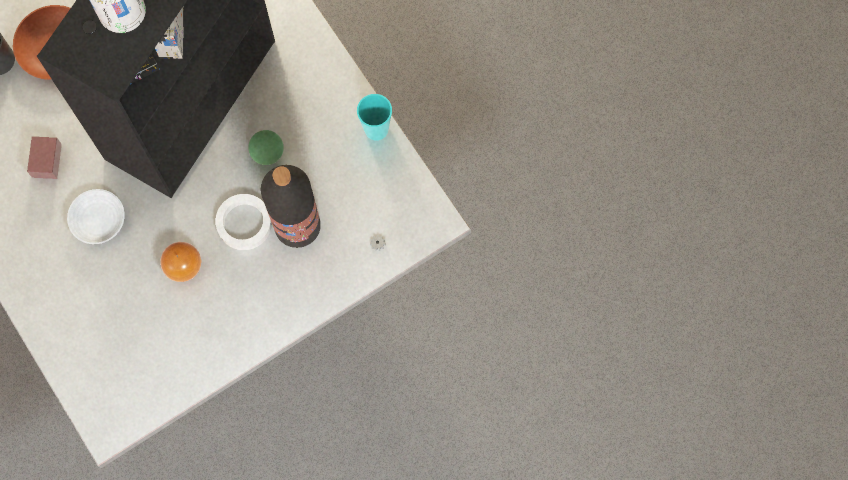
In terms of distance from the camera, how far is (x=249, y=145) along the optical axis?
2.93 m

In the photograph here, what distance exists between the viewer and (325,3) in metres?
3.73

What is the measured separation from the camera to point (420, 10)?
3.72 meters

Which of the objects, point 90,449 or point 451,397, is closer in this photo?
point 90,449

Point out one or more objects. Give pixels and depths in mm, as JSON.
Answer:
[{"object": "cup", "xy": [375, 115], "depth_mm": 2972}]

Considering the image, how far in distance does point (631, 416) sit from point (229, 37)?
1.28 metres

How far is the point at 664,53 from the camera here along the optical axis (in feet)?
12.10

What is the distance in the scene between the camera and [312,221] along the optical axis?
2825 millimetres

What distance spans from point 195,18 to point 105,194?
0.45 meters

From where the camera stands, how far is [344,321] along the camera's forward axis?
3523 mm

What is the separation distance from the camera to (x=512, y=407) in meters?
3.47

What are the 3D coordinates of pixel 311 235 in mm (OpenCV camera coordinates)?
(-209, -8, 2885)

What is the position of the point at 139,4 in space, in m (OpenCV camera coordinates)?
(-0.446, -0.370, 2.437)

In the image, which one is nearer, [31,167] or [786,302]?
[31,167]

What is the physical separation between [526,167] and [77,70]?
1.40 metres

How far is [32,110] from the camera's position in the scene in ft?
9.84

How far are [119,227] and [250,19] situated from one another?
1.514 ft

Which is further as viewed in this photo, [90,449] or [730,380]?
[730,380]
